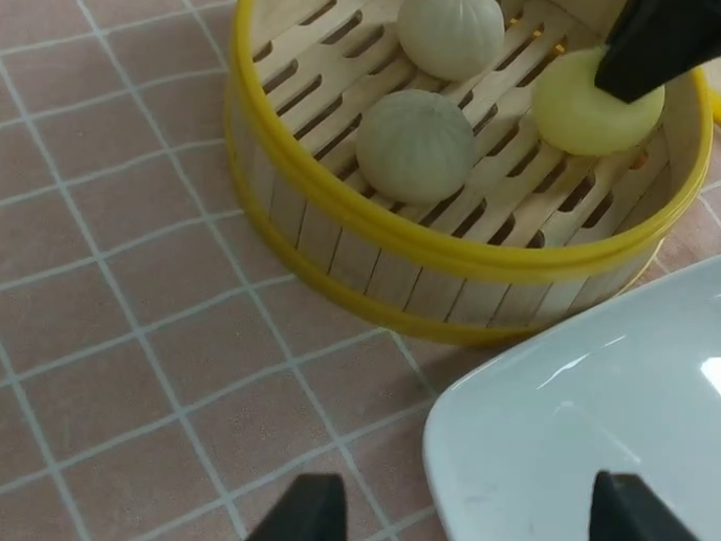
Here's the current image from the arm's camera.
- the spot at pixel (116, 201) distance from viewpoint: 16.5 inches
- additional distance the spot at pixel (306, 45) beyond the spot at pixel (714, 540): 2.7 inches
- range the spot at pixel (116, 201) to the spot at pixel (396, 405): 5.9 inches
- depth reading for the spot at pixel (265, 414): 14.9 inches
- lens-to-spot at pixel (421, 136) distance: 15.6 inches
